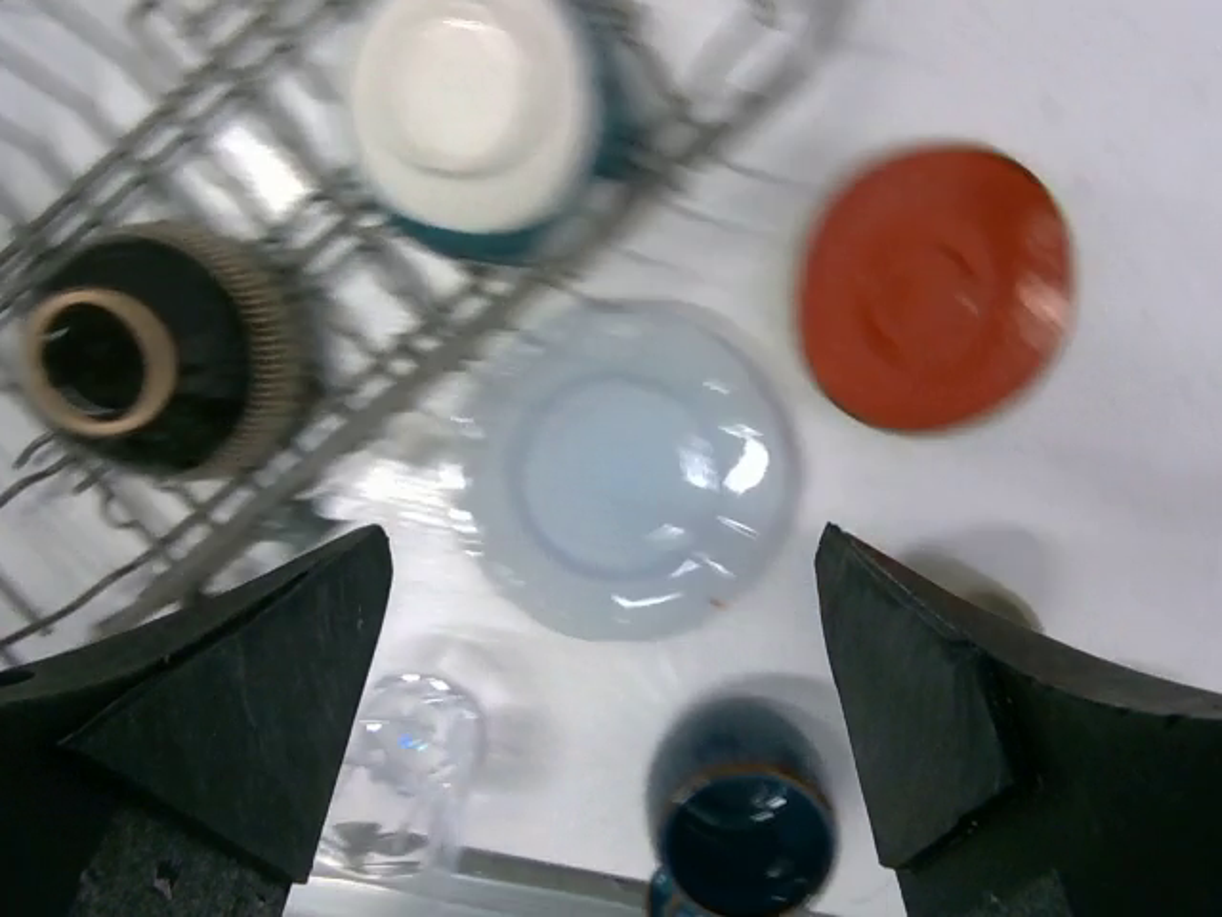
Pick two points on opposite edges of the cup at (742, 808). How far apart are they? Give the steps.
Actual span: about 7.9 cm
Edge pixels: (648, 808), (829, 808)
Span in the image = 829 - 648 = 181 px
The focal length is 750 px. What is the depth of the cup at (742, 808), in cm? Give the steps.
Distance from the camera = focal length * actual span / span in the image = 750 * 7.9 / 181 = 32.7 cm
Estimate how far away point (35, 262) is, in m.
0.336
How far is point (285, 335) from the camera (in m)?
0.317
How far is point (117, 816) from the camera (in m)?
0.072
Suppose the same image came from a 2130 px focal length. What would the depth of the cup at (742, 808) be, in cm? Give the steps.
Distance from the camera = focal length * actual span / span in the image = 2130 * 7.9 / 181 = 93.0 cm
